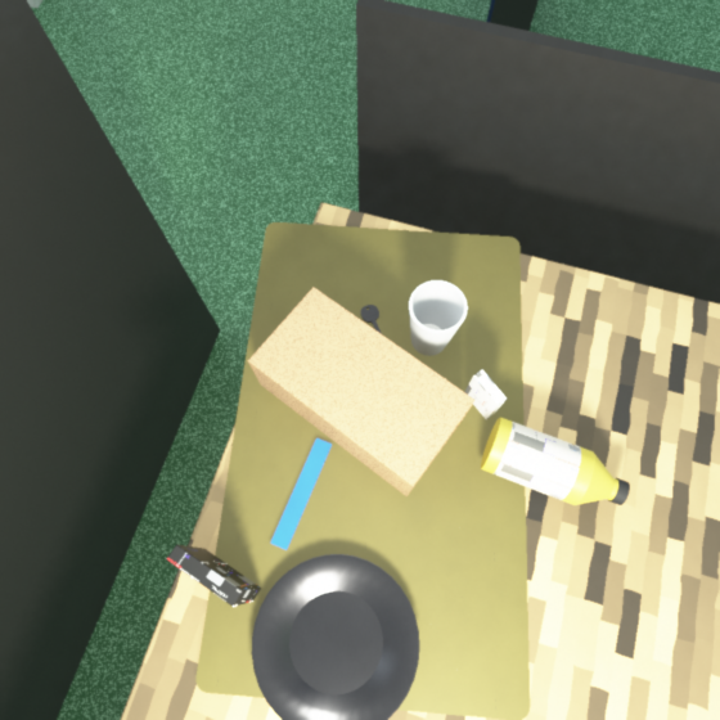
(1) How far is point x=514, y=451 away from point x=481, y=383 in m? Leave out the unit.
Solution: 0.089
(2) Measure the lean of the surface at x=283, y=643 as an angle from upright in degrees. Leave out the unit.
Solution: 68
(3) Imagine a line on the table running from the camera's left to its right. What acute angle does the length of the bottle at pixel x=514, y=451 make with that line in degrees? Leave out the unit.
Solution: 22
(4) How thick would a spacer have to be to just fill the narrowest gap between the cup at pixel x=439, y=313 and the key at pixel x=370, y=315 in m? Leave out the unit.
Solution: 0.041
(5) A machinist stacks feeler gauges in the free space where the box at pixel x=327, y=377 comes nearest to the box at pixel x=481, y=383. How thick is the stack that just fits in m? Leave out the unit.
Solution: 0.026
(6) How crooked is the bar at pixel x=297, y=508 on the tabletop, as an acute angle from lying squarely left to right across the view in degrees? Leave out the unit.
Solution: 68
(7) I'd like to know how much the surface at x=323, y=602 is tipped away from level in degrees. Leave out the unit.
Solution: 0
